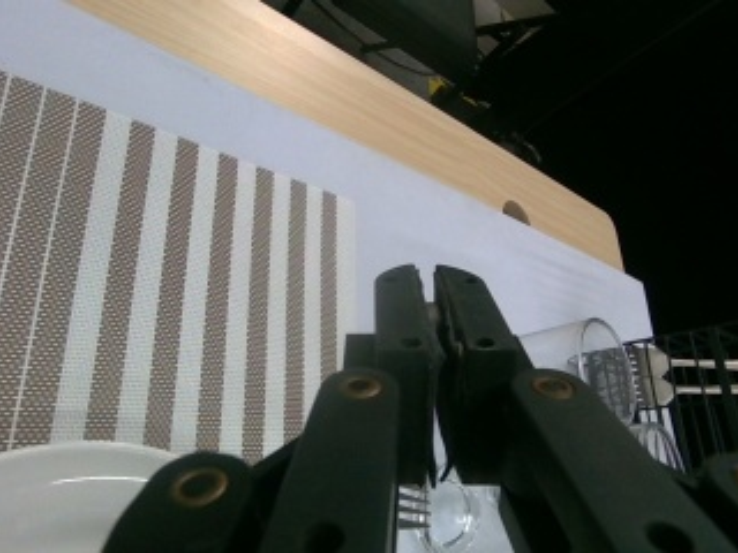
Input: Tell me how far it is between the spot at (656, 273) and the striped brown-and-cream woven placemat @ (118, 266). Give it in inches. Number only.
Output: 52.9
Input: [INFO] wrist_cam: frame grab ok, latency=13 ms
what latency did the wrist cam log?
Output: 13 ms
Input: Could you estimate how far the striped brown-and-cream woven placemat @ (118, 266) is from the camera (inches)? Number only.
Output: 8.8
Input: How far does the spot at (33, 157) sit from the spot at (273, 137) (inches)? Number only.
Output: 5.1
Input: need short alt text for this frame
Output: Black gripper above a table with tableware
Input: What's the camera's distance to the spot at (656, 273) (inches)? Number only.
Output: 49.8
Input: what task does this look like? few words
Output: Setting or clearing a table
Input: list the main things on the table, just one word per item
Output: placemat, plate, glasses, fork, rack
